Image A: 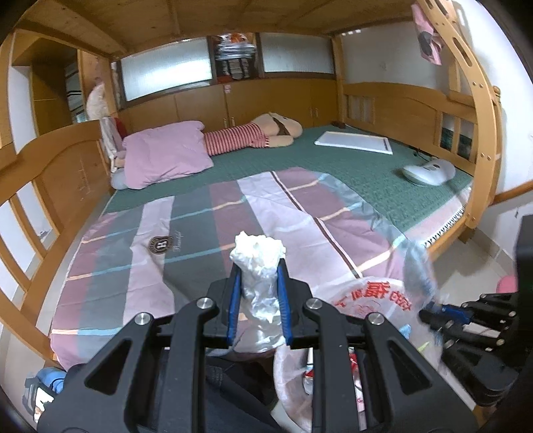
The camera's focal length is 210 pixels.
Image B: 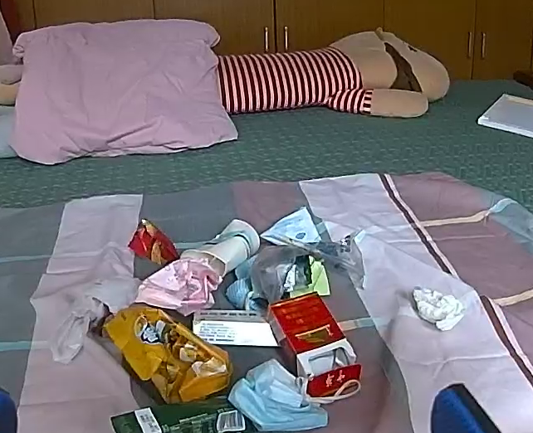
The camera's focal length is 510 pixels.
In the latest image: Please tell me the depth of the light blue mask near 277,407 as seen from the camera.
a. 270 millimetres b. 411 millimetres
b
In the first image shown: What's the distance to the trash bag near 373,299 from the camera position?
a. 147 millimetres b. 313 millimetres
b
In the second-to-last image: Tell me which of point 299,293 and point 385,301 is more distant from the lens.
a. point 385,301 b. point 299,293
a
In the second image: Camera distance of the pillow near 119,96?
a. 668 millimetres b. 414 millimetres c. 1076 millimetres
c
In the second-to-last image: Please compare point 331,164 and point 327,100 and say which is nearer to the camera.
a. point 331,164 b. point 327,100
a
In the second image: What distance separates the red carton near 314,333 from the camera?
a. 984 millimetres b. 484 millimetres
b
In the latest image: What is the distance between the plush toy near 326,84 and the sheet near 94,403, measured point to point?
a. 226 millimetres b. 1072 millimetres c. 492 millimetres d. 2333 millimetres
b
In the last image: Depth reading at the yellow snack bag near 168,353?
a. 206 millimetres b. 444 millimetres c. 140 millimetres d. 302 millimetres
b
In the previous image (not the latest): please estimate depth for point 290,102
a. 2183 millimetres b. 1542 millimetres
b
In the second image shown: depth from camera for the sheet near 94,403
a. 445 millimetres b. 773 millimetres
a
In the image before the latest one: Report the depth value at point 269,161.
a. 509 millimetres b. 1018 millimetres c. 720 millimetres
b
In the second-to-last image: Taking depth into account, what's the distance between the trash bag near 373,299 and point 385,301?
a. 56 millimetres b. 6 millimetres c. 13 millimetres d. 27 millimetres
d
